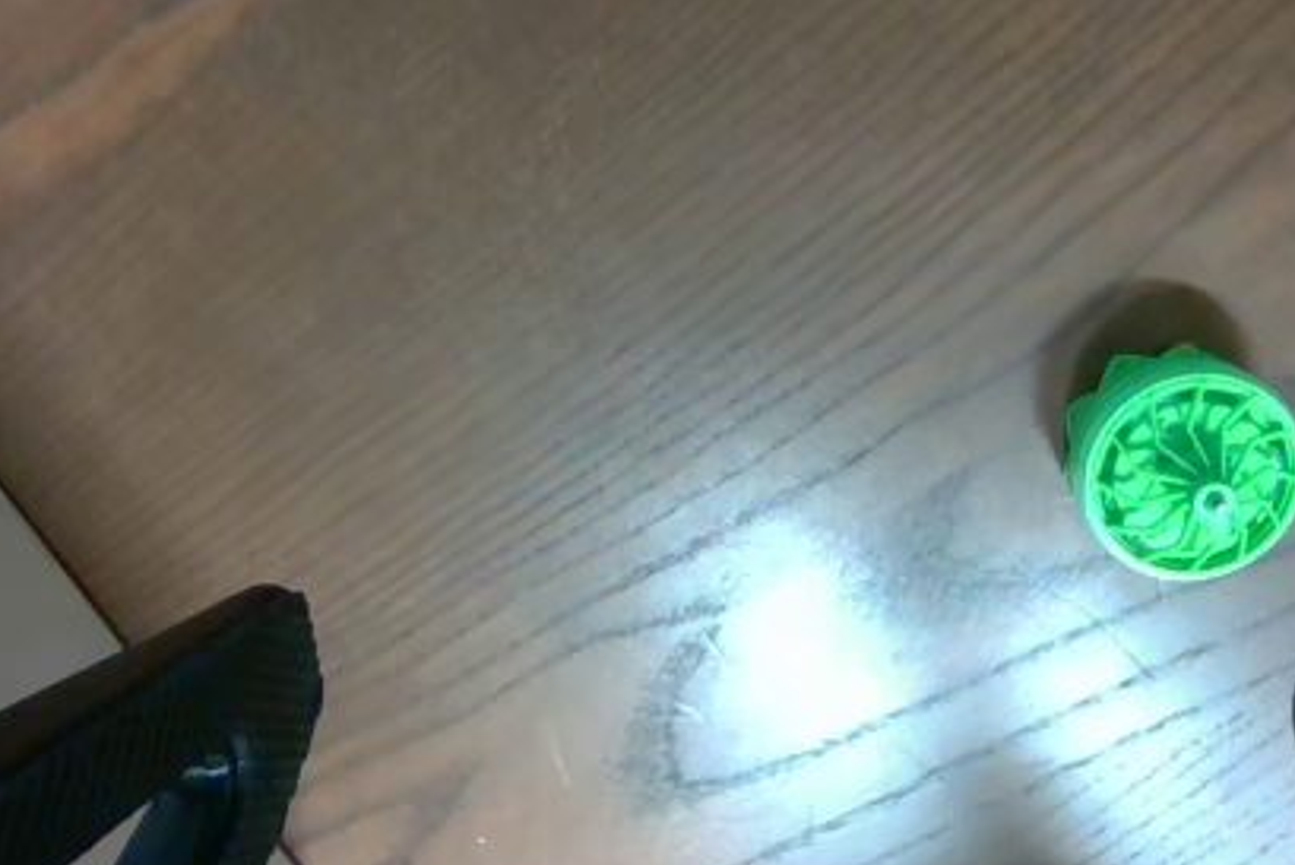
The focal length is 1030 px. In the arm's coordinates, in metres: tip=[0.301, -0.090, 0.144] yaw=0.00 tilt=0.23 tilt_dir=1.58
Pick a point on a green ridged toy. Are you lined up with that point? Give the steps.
Green ridged toy: pixel (1185, 435)
Where the gripper would land: (796, 322)
Offset right in the picture ≈ 0.087 m
Offset up in the picture ≈ -0.020 m
Picture right, in the arm's axes = (cos(yaw), sin(yaw)) = (cos(0.00), sin(0.00)) = (1.000, 0.000)
Picture up, in the arm's axes = (-sin(yaw), cos(yaw)) = (0.000, 1.000)
Move = offset right × picture right + offset up × picture up = 0.087 × (1.000, 0.000) + (-0.020) × (0.000, 1.000) = (0.087, -0.020) m
New position = tip + move = (0.301, -0.090) + (0.087, -0.020) = (0.388, -0.110) m
Length of the move = √(0.087² + (-0.020)²) = 0.089 m
Lined up (within 0.02 m)? 0.089 ≥ 0.02, so no
